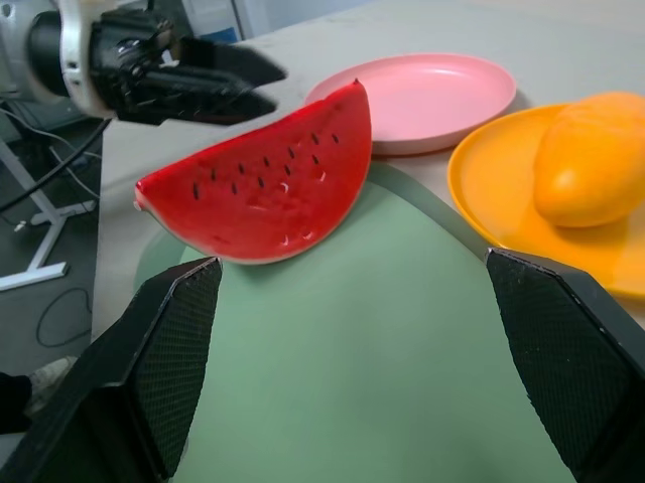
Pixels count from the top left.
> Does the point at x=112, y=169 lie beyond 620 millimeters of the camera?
nope
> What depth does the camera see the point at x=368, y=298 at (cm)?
approx. 22.1 centimeters
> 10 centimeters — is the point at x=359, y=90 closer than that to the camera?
nope
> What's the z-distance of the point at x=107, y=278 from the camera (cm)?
approx. 27.8 centimeters
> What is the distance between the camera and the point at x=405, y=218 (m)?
approx. 0.262 meters
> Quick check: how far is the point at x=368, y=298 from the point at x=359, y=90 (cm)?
approx. 12.8 centimeters
